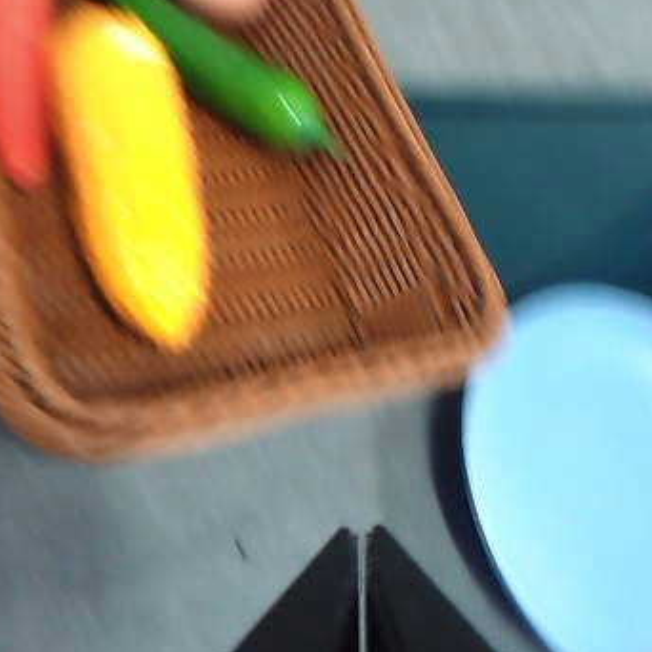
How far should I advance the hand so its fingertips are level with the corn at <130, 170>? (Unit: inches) Roughly 8.2 in.
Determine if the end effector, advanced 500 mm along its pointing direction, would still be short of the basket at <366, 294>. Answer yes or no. No.
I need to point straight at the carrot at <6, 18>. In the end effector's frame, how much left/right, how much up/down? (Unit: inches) 5.4 in to the left, 2.8 in up.
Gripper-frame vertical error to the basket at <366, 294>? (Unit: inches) 1.6 in down.
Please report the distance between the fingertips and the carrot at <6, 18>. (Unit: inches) Roughly 11.7 in.
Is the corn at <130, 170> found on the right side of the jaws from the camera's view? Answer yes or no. No.
